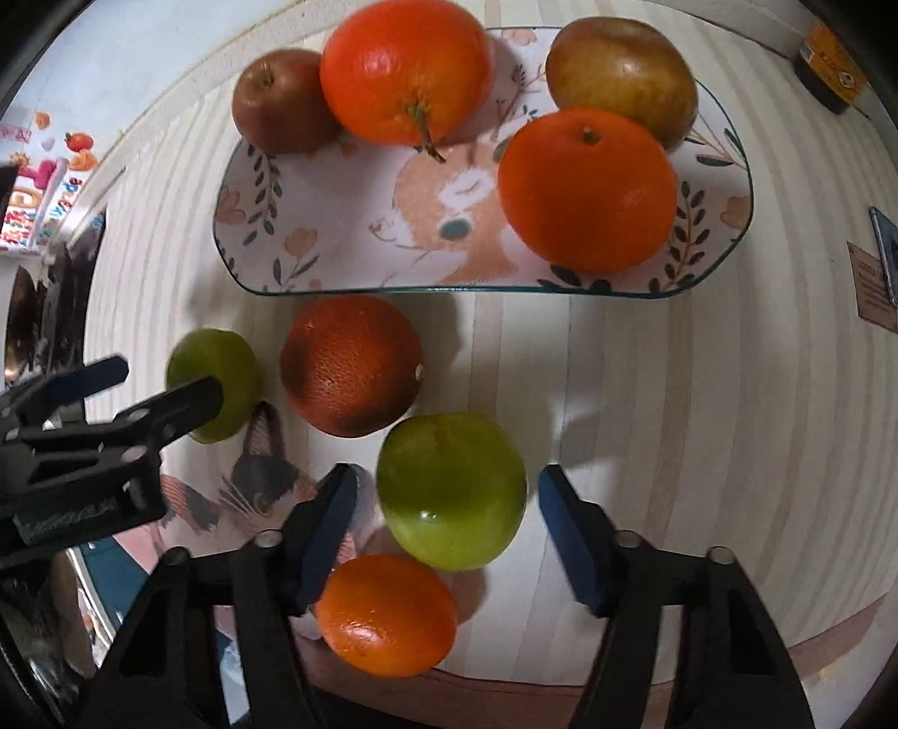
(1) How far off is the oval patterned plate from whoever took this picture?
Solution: 15.1 centimeters
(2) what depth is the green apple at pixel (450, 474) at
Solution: 10.0 centimeters
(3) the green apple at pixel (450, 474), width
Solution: 4.8 centimeters
